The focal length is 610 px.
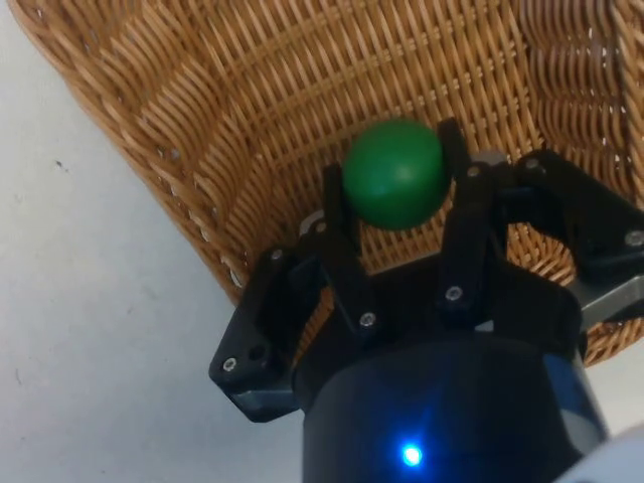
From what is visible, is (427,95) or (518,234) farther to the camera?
(518,234)

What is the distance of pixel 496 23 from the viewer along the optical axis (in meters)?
0.267

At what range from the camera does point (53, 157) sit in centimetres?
28.3

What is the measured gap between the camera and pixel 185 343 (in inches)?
14.33

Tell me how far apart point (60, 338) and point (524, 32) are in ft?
0.942

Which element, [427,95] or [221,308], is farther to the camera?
[221,308]

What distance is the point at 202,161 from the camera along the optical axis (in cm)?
24.9

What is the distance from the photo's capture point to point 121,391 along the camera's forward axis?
38.0 cm

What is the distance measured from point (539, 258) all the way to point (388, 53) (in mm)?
153

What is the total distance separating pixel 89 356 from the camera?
359 mm

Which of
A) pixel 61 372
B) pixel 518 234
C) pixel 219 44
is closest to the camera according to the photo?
pixel 219 44

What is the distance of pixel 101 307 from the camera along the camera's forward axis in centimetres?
33.8

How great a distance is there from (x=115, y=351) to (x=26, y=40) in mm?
180

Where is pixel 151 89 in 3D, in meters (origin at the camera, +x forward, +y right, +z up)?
(0.229, -0.064, 0.061)

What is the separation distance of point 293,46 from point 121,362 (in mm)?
214

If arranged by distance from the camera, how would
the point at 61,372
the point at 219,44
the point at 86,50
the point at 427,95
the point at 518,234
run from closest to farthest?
the point at 86,50 → the point at 219,44 → the point at 427,95 → the point at 518,234 → the point at 61,372

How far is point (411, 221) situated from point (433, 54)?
3.81 inches

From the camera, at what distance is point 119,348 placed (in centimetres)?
35.8

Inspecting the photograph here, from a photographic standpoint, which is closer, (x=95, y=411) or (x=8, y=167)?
(x=8, y=167)

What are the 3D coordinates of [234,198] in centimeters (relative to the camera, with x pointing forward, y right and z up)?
(26.6, -3.9, 2.3)

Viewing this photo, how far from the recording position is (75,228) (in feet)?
1.006

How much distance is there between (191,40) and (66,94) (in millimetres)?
63

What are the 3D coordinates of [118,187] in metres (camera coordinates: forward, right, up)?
(0.297, -0.099, 0.031)
